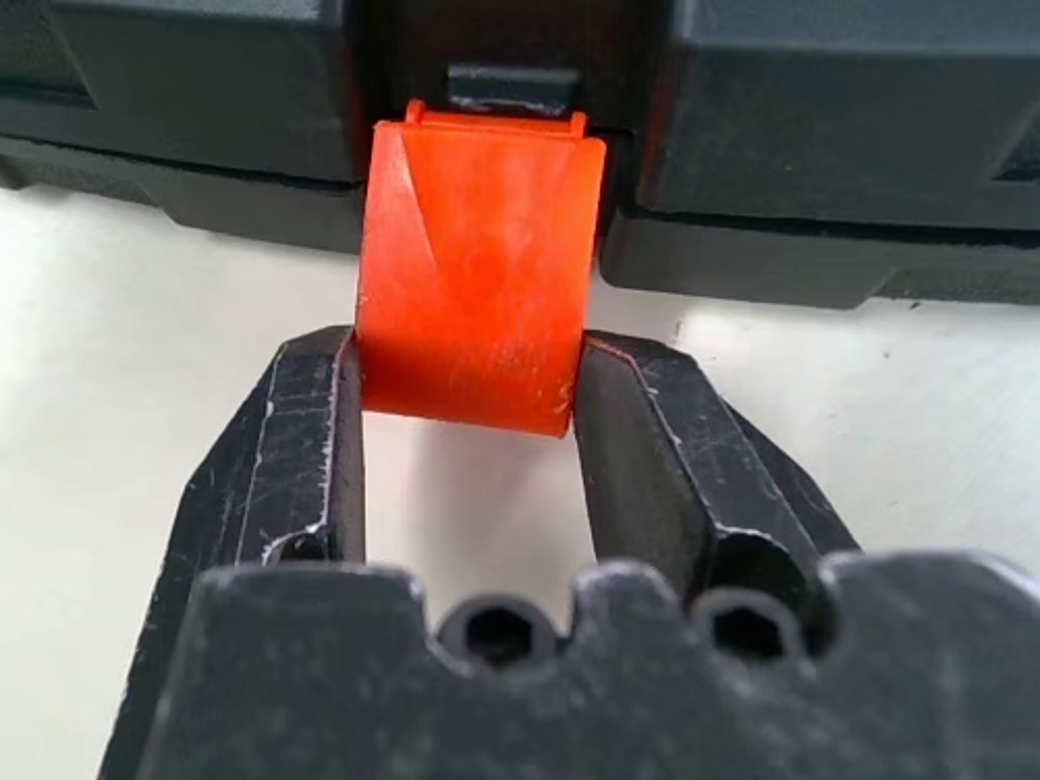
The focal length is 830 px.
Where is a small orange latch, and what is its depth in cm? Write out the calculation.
Location: (480, 231)
Endpoints: (457, 420), (493, 118)
Size in the image = sqrt((493 - 457)^2 + (420 - 118)^2) = 304 px
True size: about 3.6 cm
Distance from the camera = focal length * true size / size in the image = 830 * 3.6 / 304 = 9.8 cm
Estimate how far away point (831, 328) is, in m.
0.136
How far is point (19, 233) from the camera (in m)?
0.174
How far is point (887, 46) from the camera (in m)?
0.077
